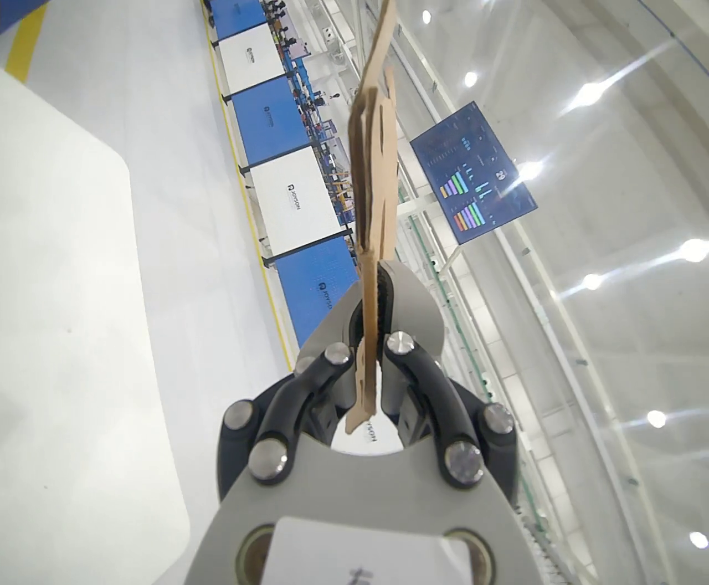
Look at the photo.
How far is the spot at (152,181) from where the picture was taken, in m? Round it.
1.89 metres
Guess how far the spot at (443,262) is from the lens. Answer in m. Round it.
6.04 metres
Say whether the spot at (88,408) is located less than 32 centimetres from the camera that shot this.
nope
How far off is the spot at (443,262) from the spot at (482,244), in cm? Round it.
90 centimetres
